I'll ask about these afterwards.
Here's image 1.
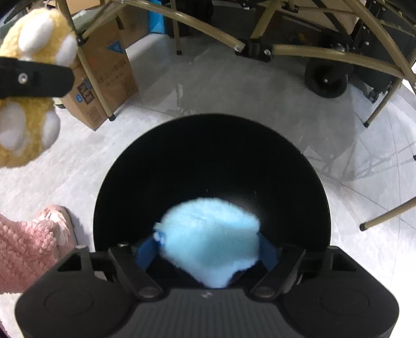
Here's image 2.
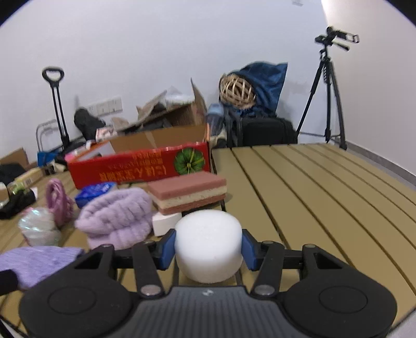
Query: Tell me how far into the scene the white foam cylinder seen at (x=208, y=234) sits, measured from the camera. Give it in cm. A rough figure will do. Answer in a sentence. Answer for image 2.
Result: The camera sees the white foam cylinder seen at (x=208, y=234) at a depth of 12 centimeters.
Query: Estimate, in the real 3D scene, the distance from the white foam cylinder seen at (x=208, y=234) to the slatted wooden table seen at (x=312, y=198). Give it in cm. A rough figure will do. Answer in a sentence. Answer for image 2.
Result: Measured point to point, the white foam cylinder seen at (x=208, y=234) and the slatted wooden table seen at (x=312, y=198) are 23 centimeters apart.
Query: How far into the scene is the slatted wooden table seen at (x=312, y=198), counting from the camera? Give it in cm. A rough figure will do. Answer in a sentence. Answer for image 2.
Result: As far as I can tell, the slatted wooden table seen at (x=312, y=198) is 28 centimeters from the camera.
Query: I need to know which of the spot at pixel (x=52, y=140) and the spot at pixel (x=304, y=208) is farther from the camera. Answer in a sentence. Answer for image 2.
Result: Comparing the spot at pixel (x=52, y=140) with the spot at pixel (x=304, y=208), the object at greater depth is the spot at pixel (x=52, y=140).
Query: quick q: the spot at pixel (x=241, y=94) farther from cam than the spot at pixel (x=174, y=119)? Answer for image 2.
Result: yes
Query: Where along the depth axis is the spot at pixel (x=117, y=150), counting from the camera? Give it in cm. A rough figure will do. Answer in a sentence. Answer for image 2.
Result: From where the picture was taken, the spot at pixel (x=117, y=150) is about 59 centimeters away.
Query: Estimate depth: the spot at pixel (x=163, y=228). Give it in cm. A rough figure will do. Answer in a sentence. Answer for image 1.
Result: In camera coordinates, the spot at pixel (x=163, y=228) has a depth of 12 centimeters.
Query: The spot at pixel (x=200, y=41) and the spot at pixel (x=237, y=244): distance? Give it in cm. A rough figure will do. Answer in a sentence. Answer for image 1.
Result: Between the spot at pixel (x=200, y=41) and the spot at pixel (x=237, y=244), the distance is 98 centimeters.
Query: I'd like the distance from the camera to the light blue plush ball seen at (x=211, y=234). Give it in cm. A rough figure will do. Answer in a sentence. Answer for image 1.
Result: Seen from the camera, the light blue plush ball seen at (x=211, y=234) lies at a depth of 12 centimeters.
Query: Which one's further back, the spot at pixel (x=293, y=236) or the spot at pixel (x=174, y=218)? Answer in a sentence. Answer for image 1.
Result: Between the spot at pixel (x=293, y=236) and the spot at pixel (x=174, y=218), the greater distance from the camera belongs to the spot at pixel (x=293, y=236).
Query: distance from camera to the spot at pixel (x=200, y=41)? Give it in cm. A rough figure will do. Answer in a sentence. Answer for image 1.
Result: The z-distance from the camera to the spot at pixel (x=200, y=41) is 82 centimeters.
